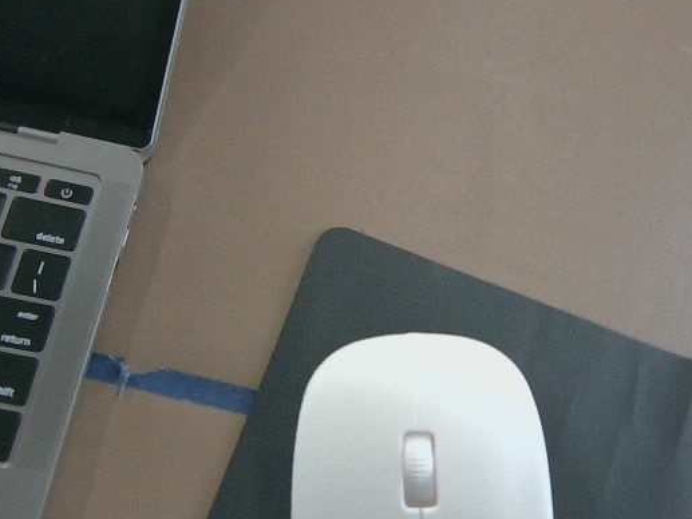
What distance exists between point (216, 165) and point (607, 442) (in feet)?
0.632

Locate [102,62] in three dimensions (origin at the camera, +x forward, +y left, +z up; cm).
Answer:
(25.4, 9.7, 7.9)

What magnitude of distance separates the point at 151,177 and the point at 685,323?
0.231 meters

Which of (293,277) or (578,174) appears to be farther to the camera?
(578,174)

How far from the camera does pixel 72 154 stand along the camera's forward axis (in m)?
0.244

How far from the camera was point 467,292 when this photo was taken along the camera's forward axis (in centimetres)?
25.4

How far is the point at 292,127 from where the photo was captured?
264 millimetres

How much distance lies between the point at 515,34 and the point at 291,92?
0.110 metres

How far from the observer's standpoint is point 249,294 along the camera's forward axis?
244mm

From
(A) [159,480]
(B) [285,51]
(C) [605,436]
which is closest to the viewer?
(A) [159,480]

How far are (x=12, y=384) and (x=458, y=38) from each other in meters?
0.230

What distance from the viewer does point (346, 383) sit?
16.7 centimetres

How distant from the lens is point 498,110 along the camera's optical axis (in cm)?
27.8

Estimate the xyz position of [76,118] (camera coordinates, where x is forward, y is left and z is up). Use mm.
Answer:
(248, 104, 55)

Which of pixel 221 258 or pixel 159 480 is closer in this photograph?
pixel 159 480

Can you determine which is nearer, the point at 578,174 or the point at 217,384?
the point at 217,384

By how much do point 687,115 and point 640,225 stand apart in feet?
0.209

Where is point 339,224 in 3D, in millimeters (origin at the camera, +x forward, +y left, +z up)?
(255, 3, 15)

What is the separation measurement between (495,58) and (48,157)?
19.4 centimetres

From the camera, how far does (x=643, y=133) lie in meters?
0.283

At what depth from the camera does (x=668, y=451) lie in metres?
0.245

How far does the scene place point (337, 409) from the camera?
0.164 m

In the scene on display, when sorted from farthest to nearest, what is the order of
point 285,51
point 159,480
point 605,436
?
point 285,51 → point 605,436 → point 159,480
